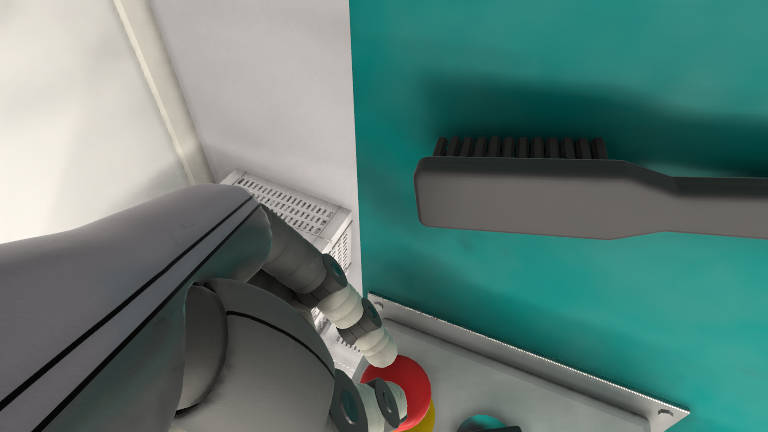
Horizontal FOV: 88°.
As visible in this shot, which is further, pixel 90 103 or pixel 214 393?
pixel 90 103

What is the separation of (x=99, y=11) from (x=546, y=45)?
1303mm

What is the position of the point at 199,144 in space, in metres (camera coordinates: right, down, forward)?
(-0.677, -0.262, 1.464)

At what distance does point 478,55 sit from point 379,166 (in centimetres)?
6.3

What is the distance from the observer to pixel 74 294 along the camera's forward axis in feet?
0.171

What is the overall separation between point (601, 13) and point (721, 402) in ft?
0.603

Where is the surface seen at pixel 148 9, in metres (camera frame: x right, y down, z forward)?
(-0.674, -0.591, 1.142)

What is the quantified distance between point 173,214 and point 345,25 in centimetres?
97.4

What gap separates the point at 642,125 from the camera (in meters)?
0.119

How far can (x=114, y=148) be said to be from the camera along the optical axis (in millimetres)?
1181

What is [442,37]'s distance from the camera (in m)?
0.126

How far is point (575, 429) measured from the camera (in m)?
0.198

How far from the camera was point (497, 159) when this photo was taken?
0.120m

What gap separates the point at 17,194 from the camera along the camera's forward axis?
38.70 inches

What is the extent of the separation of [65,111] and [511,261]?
1.258 metres

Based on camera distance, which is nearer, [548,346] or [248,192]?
[248,192]

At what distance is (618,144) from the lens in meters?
0.125

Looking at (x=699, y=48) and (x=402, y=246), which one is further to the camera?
(x=402, y=246)

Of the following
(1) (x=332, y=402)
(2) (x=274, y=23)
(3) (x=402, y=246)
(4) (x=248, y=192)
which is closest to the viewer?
(1) (x=332, y=402)

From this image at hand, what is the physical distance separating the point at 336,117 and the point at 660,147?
1070 millimetres

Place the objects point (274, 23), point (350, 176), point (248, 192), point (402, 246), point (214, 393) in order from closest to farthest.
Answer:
point (214, 393) → point (248, 192) → point (402, 246) → point (274, 23) → point (350, 176)

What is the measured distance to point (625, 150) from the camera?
12.6 cm

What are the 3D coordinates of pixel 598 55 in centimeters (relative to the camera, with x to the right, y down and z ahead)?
(6.0, -4.5, 11.2)
